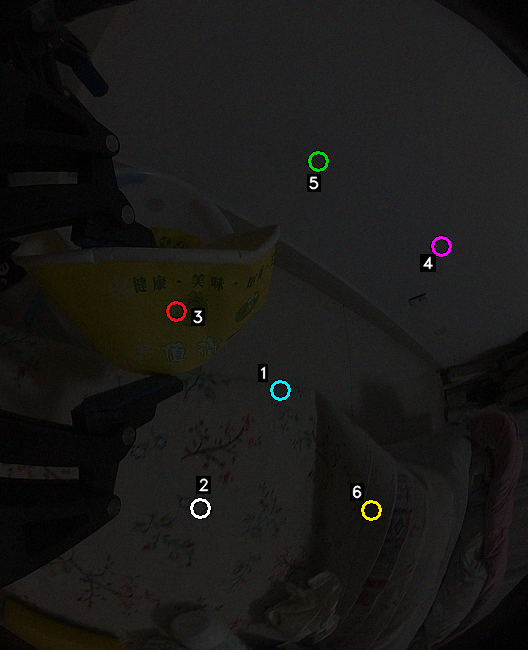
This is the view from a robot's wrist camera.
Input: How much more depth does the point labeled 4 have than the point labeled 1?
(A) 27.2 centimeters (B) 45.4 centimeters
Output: (B)
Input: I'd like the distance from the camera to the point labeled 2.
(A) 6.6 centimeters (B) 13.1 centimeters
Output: (B)
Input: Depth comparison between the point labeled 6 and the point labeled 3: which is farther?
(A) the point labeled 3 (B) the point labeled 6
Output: (B)
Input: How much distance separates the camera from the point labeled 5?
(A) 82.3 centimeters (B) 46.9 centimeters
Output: (B)
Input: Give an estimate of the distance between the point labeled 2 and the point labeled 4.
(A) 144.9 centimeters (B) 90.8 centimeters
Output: (B)
